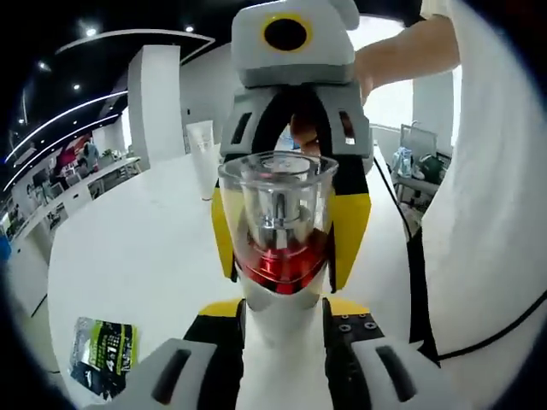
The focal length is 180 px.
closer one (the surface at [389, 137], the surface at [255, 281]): surface at [255, 281]
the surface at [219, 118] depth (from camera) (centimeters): 266.1
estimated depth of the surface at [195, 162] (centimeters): 29.6
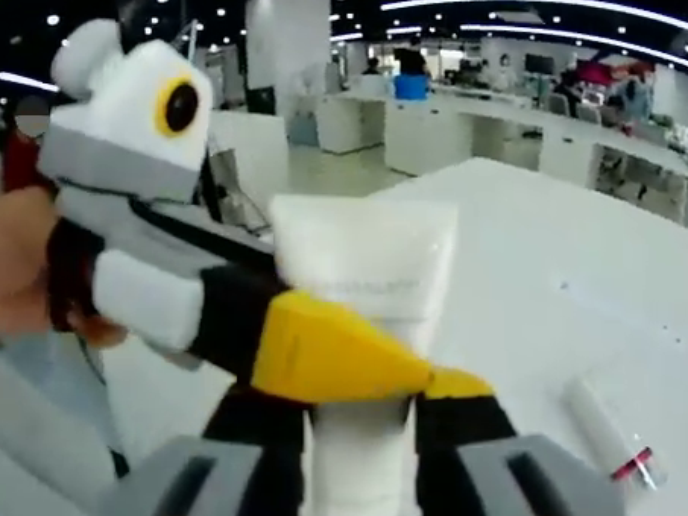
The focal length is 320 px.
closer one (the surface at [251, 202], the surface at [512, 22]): surface at [251, 202]
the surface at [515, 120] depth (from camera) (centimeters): 189.9
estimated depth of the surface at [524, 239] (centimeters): 53.4
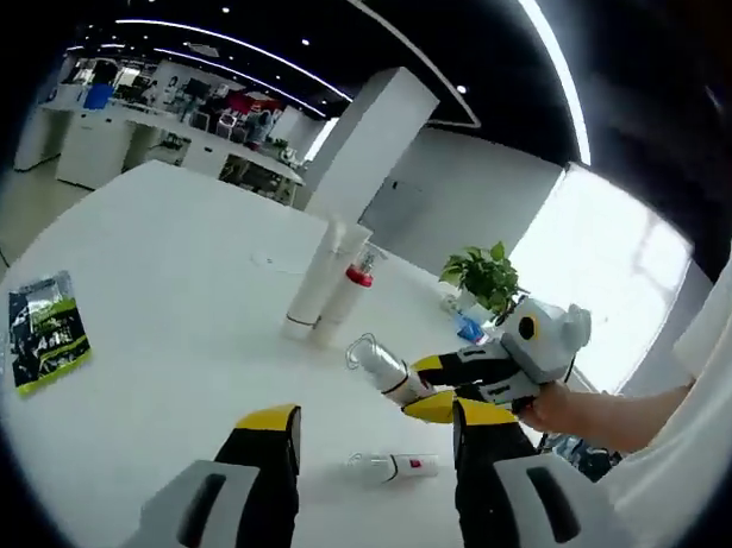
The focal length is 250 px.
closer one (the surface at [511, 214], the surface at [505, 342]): surface at [505, 342]
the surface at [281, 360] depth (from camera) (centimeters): 29.4
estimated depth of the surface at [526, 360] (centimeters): 19.5
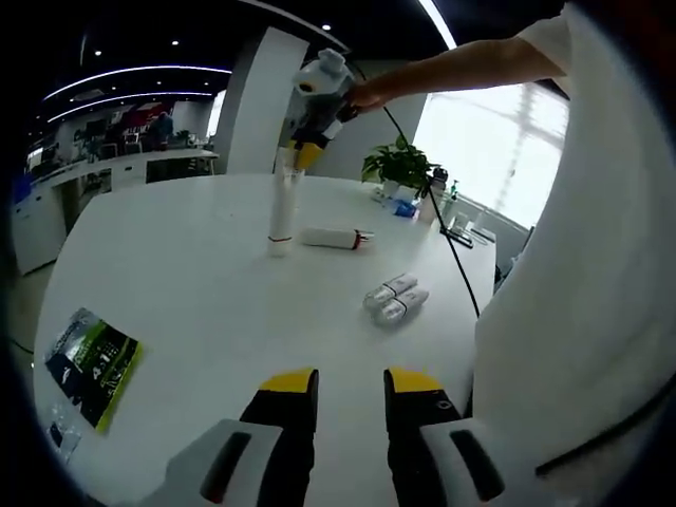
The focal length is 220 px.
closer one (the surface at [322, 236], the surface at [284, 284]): surface at [284, 284]
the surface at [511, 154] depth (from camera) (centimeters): 165.1
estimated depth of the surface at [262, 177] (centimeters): 95.7
